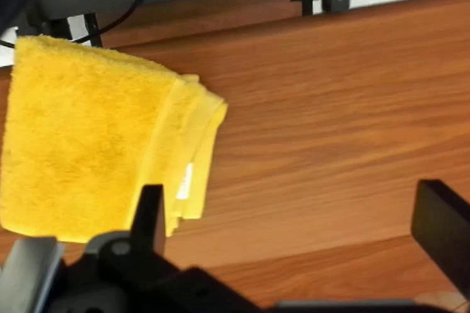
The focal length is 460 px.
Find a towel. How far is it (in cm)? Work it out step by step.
Position in the image: (114, 120)
Opposite edges: (4, 130), (210, 164)
Size in the image = sqrt((210 - 4)^2 + (164 - 130)^2) = 209 px
Physical size: about 17.4 cm
Distance = focal length * physical size / size in the image = 460 * 17.4 / 209 = 38.3 cm
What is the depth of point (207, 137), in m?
0.403
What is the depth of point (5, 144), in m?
0.384
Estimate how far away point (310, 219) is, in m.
0.487
